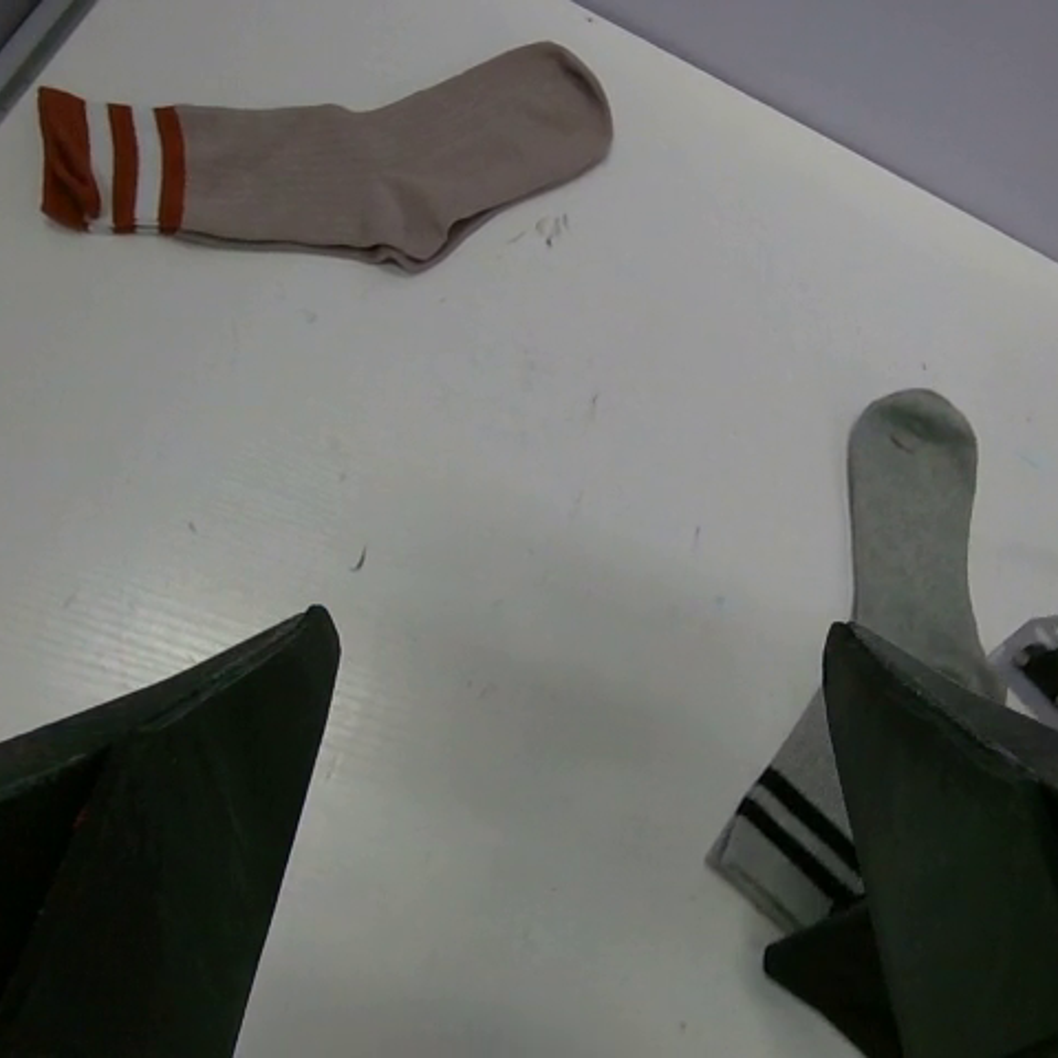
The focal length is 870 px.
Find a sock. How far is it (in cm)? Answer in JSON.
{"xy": [391, 186], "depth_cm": 43.2}
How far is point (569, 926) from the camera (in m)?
0.36
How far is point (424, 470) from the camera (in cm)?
40.2
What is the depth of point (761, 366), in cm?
48.9
